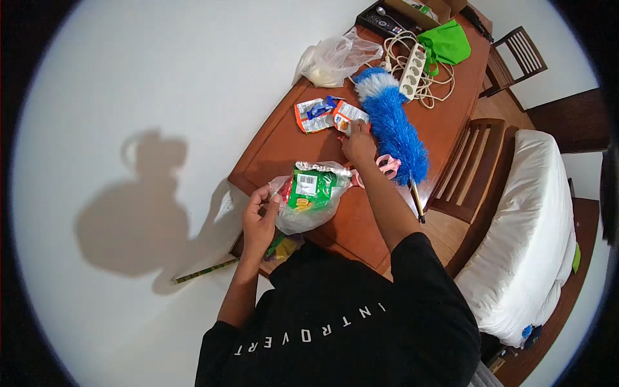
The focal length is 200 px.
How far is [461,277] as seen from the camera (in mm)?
1105

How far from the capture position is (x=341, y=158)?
0.59 metres

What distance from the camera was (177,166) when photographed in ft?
1.10

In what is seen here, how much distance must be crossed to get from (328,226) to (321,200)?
0.18 meters

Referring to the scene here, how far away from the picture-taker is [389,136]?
0.53 metres

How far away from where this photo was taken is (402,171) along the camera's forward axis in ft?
1.78

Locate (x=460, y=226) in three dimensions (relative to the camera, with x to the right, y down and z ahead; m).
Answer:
(1.214, 0.262, 1.289)

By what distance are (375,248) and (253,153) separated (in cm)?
48.0

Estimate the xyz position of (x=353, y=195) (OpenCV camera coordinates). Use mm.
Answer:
(121, 1, 591)

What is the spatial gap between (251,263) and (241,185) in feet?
0.99

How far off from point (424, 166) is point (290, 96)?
0.47m

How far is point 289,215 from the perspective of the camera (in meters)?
0.42

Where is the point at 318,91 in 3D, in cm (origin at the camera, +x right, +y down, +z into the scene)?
(1.5, -32.6, 56.6)

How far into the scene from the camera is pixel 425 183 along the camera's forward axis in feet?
1.91

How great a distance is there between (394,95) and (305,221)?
444 millimetres

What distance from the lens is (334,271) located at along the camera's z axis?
22.12 inches

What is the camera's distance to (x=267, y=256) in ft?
4.26

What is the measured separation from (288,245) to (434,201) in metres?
1.01
